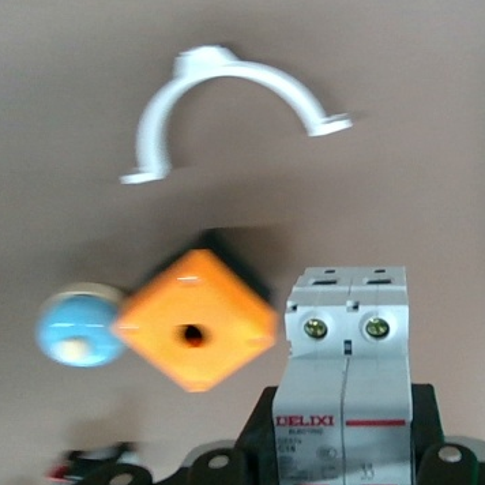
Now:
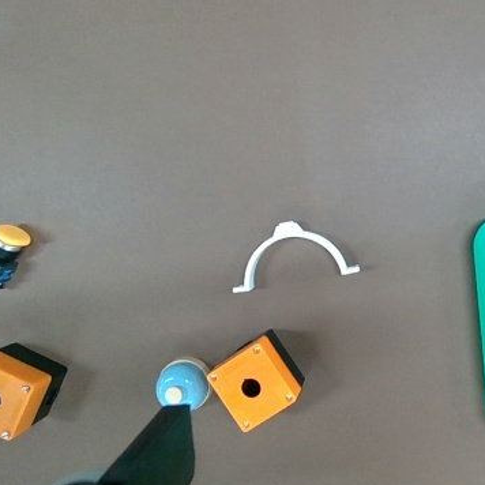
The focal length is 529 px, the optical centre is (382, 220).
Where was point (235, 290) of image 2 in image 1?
[131, 180]
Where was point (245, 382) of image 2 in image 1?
[182, 329]
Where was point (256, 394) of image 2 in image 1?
[203, 343]
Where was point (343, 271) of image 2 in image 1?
[317, 129]
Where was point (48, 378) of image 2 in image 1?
out of view
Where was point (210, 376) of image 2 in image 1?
[121, 327]
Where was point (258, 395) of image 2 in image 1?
[206, 345]
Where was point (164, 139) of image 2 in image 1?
out of view
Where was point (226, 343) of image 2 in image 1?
[140, 257]
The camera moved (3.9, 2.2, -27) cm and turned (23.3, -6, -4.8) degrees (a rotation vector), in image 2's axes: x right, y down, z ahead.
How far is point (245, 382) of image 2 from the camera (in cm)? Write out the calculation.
Same point in image 1: (182, 329)
Lens distortion: small
With the camera's turn undone = (182, 329) rotated by (-23.3, 6, 4.8) degrees = (195, 560)
Shift in y = 560 - 382 = 178 px
Pixels from centre = 560 - 220 = 340 px
Depth = (focal length * move down - pixels from centre * move ahead) / shift = (529 * 2.2 - 340 * (-27)) / 178 = (1163.8 - (-9180)) / 178 = 10343.8 / 178 = 58.1 cm
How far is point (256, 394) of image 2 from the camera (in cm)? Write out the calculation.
Same point in image 1: (203, 343)
Lens distortion: small
With the camera's turn undone = (203, 343) rotated by (-23.3, 6, 4.8) degrees = (214, 583)
Shift in y = 583 - 394 = 189 px
Pixels from centre = 583 - 220 = 363 px
Depth = (focal length * move down - pixels from centre * move ahead) / shift = (529 * 2.2 - 363 * (-27)) / 189 = (1163.8 - (-9801)) / 189 = 10964.8 / 189 = 58.0 cm
